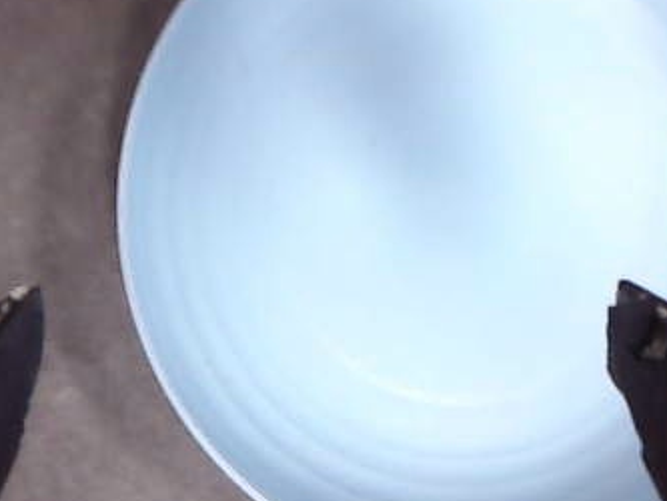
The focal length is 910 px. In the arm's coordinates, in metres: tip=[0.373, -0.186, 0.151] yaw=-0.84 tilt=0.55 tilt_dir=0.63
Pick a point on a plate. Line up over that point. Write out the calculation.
Plate: at (465, 91)
Going straight down, the gripper lands at: (298, 310)
Error right in the picture: about 0.052 m
Error up in the picture: about 0.067 m
Picture right, in the arm's axes = (cos(yaw), sin(yaw)) = (cos(-0.84), sin(-0.84)) = (0.667, -0.745)
Picture up, in the arm's axes = (-sin(yaw), cos(yaw)) = (0.745, 0.667)
Move = error right * picture right + error up * picture up = 0.052 * (0.667, -0.745) + 0.067 * (0.745, 0.667) = (0.085, 0.006) m
New position = tip + move = (0.373, -0.186) + (0.085, 0.006) = (0.458, -0.180) m
Distance to move = sqrt(0.085^2 + 0.006^2) = 0.085 m
Lined up to begin with (within 0.02 m)? 0.085 >= 0.02, so no
